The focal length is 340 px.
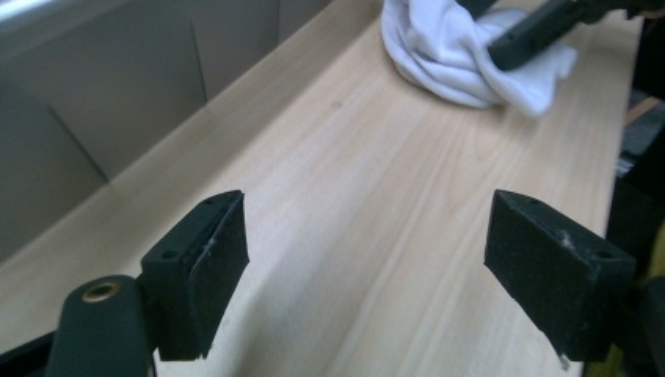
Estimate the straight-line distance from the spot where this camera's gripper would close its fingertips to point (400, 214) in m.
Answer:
0.054

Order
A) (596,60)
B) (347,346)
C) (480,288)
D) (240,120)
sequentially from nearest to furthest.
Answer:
(347,346), (480,288), (240,120), (596,60)

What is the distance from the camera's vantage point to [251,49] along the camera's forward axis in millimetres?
180

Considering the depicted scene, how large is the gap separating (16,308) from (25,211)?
0.034 metres

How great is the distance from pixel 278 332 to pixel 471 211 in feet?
0.353

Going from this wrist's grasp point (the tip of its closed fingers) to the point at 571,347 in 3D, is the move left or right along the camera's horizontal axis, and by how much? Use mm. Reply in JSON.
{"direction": "right", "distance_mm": 38}

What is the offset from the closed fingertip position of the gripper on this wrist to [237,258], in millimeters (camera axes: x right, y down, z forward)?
(-34, 11, -25)

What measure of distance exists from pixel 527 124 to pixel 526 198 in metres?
0.144

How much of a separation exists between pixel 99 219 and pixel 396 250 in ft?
0.411

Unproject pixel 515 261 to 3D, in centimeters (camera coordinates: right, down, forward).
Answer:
(4.5, 1.8, 8.4)

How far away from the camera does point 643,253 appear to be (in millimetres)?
217

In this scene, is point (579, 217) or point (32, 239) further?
point (579, 217)

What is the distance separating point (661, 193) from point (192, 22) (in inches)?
17.70

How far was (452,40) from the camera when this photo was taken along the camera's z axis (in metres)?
0.187

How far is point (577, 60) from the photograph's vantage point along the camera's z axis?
25.0 centimetres

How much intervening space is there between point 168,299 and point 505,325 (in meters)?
0.136

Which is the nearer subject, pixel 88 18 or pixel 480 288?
pixel 88 18

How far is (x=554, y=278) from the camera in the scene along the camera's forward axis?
0.071 metres

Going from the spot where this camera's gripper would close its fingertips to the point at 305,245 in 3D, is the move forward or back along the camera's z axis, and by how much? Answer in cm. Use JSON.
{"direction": "forward", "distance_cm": 3.3}

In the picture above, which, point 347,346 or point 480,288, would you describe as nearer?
point 347,346

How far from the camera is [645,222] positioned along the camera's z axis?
232mm

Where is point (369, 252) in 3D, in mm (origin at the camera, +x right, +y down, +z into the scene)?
(16, 28, 150)

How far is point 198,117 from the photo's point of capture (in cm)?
17.0

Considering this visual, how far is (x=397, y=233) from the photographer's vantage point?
6.17 inches

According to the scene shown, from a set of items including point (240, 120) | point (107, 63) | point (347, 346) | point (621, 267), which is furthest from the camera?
point (240, 120)

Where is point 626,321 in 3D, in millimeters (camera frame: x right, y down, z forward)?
(53, 24, 61)

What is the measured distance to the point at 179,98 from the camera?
151mm
